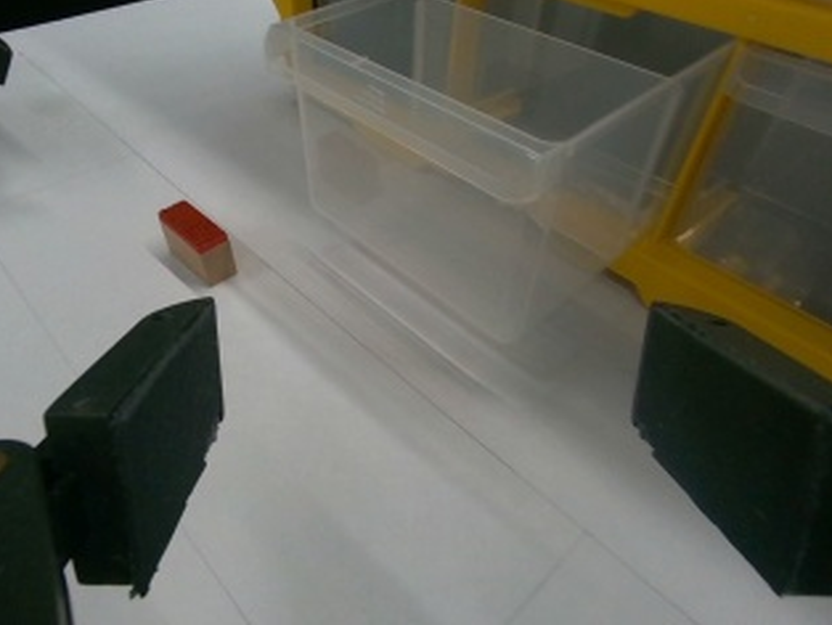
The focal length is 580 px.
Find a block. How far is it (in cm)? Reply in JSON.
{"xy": [197, 242], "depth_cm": 24.3}
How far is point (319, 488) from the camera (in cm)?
19.1
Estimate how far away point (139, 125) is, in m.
0.358
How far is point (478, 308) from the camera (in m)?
0.201
